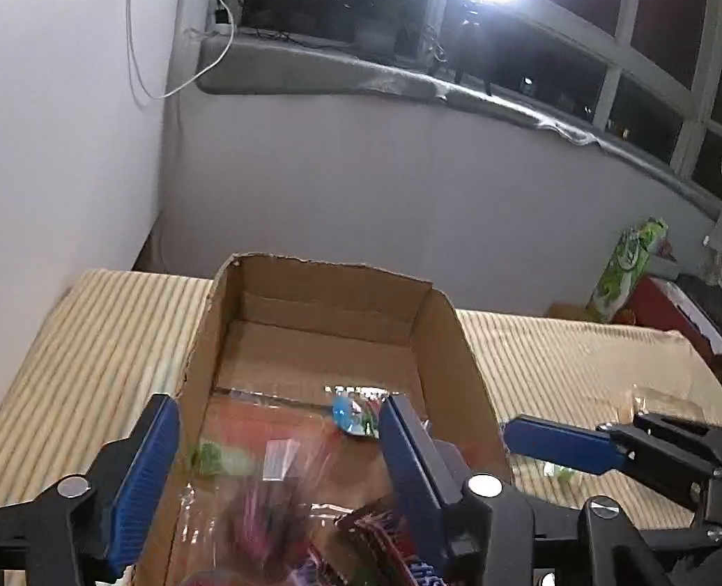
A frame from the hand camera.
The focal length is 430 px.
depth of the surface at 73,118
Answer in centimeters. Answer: About 27.4 cm from the camera.
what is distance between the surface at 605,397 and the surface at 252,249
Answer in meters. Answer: It's about 0.654 m.
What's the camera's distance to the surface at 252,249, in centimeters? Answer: About 80.2 cm from the camera.
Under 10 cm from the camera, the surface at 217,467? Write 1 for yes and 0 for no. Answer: 0
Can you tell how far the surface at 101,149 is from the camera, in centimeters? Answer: Roughly 35.6 cm.
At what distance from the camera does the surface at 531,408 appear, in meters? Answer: Estimated at 0.334 m.
